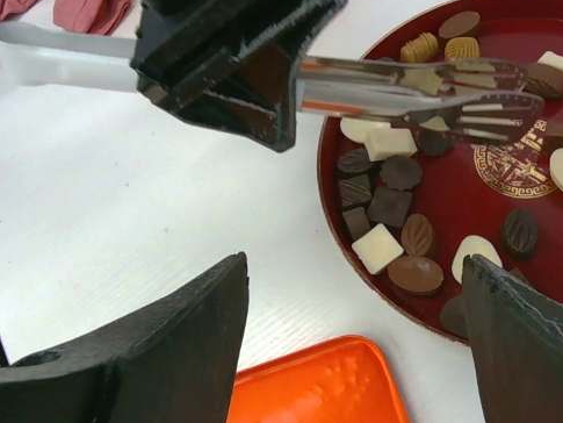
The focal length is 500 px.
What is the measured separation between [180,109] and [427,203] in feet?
0.64

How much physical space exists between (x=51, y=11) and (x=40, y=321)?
0.37 meters

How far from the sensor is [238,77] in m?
0.24

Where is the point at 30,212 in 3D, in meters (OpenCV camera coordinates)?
(-0.217, 0.000, 0.479)

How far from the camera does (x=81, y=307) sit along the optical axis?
1.366ft

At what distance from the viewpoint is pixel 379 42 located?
1.331 feet

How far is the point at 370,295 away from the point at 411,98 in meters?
0.14

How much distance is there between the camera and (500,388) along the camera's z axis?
0.10 meters

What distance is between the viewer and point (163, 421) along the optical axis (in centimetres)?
8.9

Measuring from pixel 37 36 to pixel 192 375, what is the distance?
0.20 metres

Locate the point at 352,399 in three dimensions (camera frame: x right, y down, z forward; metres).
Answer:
(0.045, 0.119, 0.315)

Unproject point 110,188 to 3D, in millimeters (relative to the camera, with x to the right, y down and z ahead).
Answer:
(-145, -20, 462)

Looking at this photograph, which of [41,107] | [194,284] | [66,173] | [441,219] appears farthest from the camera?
[41,107]

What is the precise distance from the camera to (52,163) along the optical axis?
0.50m

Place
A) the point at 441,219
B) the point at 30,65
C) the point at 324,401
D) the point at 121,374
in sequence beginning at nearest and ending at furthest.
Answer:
the point at 121,374, the point at 30,65, the point at 324,401, the point at 441,219

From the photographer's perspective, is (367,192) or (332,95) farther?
(367,192)

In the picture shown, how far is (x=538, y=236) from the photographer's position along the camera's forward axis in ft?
1.04

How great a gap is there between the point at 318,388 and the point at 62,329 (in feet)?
0.69

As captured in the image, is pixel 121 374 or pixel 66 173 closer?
pixel 121 374

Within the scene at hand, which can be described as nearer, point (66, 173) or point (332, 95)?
point (332, 95)

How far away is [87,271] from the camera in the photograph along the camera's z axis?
16.94 inches

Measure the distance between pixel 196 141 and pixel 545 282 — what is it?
1.005 ft

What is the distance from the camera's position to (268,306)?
366mm
